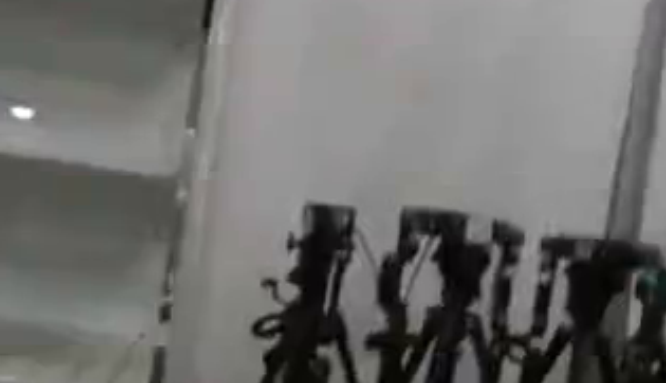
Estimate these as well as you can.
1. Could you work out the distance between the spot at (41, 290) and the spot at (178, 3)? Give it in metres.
0.63
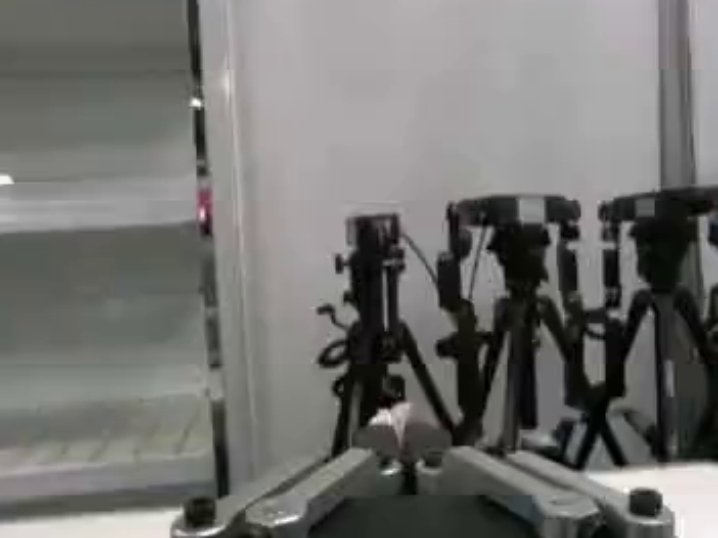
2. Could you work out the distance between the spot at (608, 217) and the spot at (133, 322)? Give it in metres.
0.95
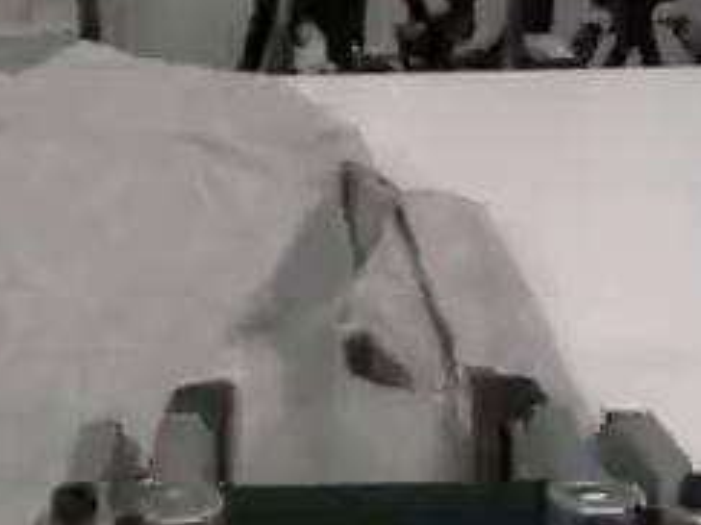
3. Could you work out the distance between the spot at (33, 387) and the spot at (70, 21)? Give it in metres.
0.74
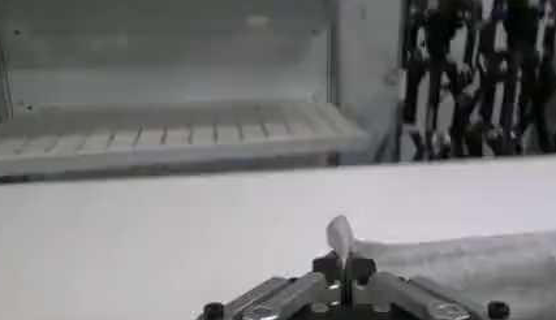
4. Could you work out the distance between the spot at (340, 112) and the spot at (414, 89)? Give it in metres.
0.23
